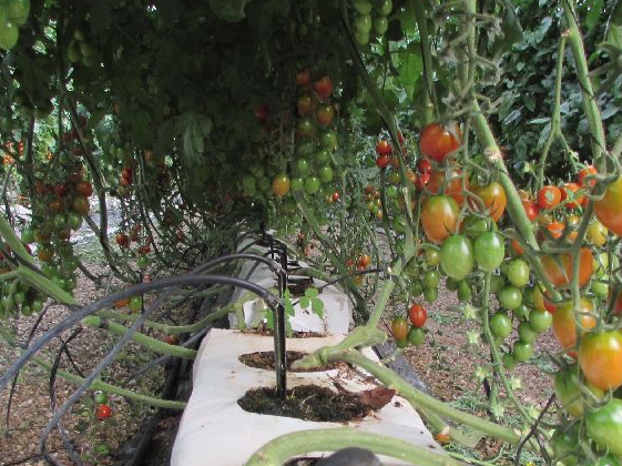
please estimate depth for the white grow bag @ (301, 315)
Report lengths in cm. Approx. 117.5cm.
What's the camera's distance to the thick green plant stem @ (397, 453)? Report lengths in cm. Approx. 42.8cm.
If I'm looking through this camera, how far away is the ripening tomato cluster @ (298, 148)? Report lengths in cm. Approx. 107.8cm.
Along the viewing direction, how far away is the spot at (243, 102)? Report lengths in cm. Approx. 115.4cm.
